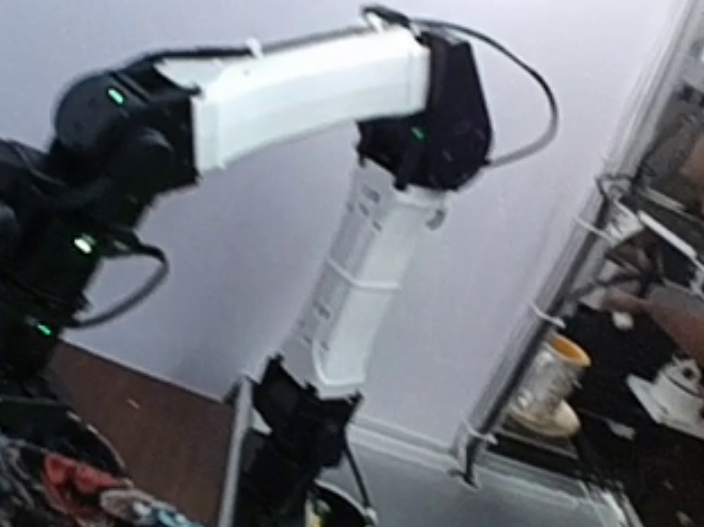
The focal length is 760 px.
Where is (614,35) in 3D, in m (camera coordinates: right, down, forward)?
(0.299, -0.248, 0.795)

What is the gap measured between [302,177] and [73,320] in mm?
433

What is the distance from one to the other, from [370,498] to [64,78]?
55.9cm

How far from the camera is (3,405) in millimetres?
398

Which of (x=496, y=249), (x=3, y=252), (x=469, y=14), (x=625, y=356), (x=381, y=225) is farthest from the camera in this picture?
(x=625, y=356)

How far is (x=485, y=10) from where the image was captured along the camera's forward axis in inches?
30.69

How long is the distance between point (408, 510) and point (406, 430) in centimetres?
15.2

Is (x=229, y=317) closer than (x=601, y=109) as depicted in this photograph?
No

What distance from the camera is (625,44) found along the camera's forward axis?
80.0 cm

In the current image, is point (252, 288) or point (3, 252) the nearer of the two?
point (3, 252)

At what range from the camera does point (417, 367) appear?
2.972ft

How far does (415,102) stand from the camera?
0.51 m

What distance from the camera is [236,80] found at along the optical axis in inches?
16.60

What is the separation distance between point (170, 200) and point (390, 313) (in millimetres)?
281

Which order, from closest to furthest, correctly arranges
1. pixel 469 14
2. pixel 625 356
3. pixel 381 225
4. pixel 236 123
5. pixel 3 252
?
1. pixel 3 252
2. pixel 236 123
3. pixel 381 225
4. pixel 469 14
5. pixel 625 356

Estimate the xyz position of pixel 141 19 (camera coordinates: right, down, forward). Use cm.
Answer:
(-22.0, -26.0, 75.8)

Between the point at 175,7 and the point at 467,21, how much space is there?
31.1 centimetres

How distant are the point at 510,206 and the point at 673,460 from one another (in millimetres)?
893

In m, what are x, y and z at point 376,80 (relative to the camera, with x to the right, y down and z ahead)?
(0.017, -0.117, 0.480)

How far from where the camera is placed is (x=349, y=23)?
0.78 m

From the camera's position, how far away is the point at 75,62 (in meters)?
0.77

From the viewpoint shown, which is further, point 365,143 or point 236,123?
point 365,143

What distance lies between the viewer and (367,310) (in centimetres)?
60.6
